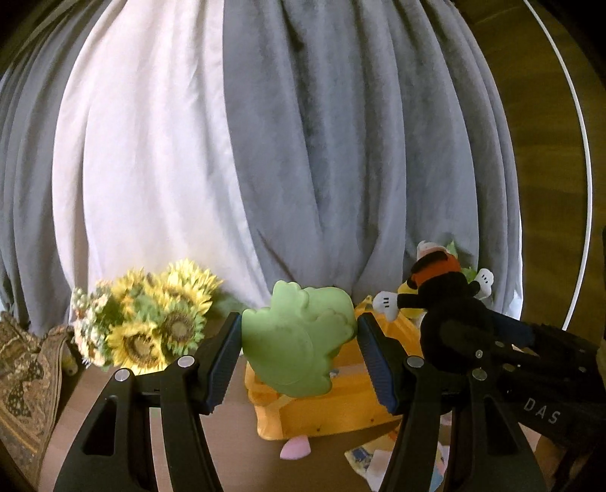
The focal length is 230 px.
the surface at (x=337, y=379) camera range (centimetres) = 27.1
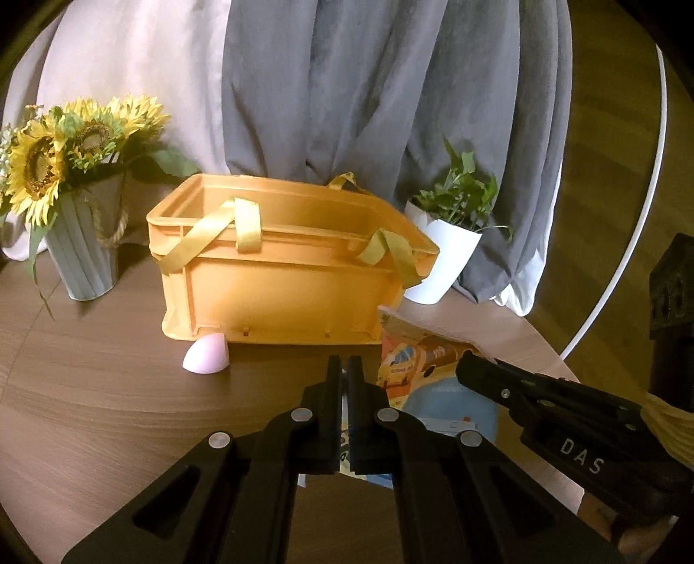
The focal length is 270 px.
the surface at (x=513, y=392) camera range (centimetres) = 10.7
